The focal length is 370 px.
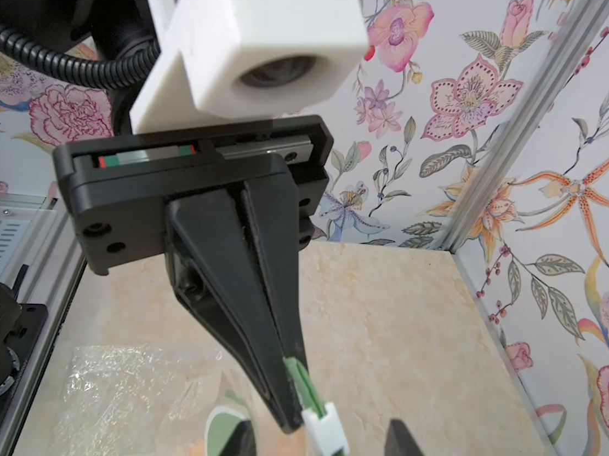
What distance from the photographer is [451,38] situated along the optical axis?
56.5cm

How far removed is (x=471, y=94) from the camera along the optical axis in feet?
2.045

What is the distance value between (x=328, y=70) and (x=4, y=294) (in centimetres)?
46.9

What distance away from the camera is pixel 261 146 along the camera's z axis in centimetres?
14.9

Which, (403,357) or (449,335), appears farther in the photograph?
(449,335)

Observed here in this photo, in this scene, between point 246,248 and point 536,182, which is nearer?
point 246,248

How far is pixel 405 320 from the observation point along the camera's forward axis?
2.171ft

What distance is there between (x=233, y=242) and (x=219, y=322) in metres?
0.042

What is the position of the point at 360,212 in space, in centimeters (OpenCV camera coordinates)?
(11.9, -3.1, 76.4)

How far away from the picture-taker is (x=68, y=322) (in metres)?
0.538

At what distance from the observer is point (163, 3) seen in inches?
3.60

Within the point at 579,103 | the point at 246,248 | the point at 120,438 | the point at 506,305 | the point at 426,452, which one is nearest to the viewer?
the point at 246,248

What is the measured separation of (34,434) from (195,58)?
0.523m

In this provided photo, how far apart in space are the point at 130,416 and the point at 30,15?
17.43 inches

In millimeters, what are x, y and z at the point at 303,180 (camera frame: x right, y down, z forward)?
(0, -20, 166)

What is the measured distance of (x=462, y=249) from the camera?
32.17 inches

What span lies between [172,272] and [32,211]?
2.185 feet

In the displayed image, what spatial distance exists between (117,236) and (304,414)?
0.084m

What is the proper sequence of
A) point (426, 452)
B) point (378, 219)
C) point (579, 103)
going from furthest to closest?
point (378, 219)
point (579, 103)
point (426, 452)

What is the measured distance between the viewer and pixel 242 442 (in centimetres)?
8.4

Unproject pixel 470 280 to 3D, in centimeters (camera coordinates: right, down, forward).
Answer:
(36.4, 10.6, 77.9)

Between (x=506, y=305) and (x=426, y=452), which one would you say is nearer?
(x=426, y=452)

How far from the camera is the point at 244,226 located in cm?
13.5
